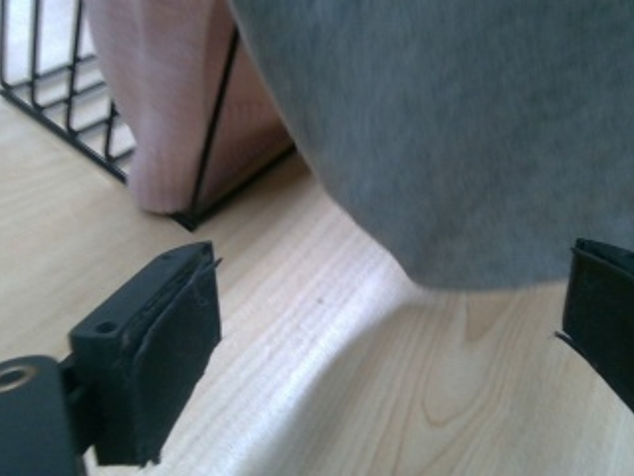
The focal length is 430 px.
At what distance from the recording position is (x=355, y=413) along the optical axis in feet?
0.535

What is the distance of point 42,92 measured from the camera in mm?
268

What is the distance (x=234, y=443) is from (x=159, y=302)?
0.330 feet

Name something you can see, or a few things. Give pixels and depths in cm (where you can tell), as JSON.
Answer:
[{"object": "pink cloth", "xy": [171, 98], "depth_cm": 16.7}, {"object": "black wire rack", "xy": [52, 94]}]

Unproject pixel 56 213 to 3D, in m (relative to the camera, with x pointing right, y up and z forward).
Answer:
(-0.124, 0.012, 0.212)

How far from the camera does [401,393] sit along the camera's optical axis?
169 millimetres

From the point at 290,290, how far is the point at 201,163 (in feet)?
0.229

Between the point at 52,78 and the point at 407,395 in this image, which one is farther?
the point at 52,78

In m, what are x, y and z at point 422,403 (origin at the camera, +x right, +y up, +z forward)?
(0.042, -0.065, 0.167)

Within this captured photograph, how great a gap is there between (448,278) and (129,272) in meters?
0.140

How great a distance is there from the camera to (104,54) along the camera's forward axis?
0.170 metres

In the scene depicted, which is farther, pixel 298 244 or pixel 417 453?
pixel 298 244

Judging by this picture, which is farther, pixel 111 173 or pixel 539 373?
pixel 111 173

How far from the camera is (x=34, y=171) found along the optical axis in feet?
0.749

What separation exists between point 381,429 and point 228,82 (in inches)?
6.02

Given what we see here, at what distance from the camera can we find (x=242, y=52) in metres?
0.180

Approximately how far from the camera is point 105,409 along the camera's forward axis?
6.6 cm

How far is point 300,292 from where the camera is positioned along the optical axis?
0.195 m
